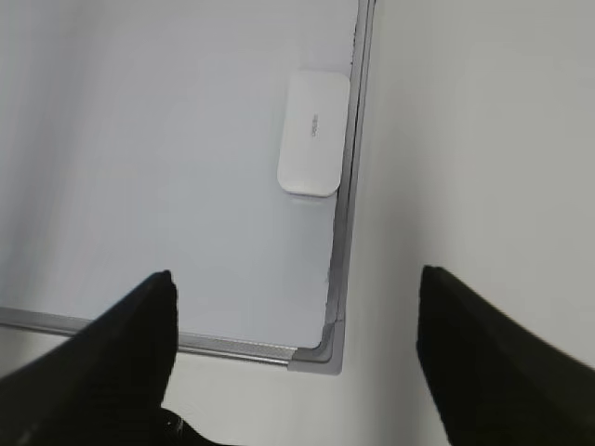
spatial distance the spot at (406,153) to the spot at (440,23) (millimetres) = 161
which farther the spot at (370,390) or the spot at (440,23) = spot at (440,23)
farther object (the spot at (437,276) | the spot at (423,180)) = spot at (423,180)
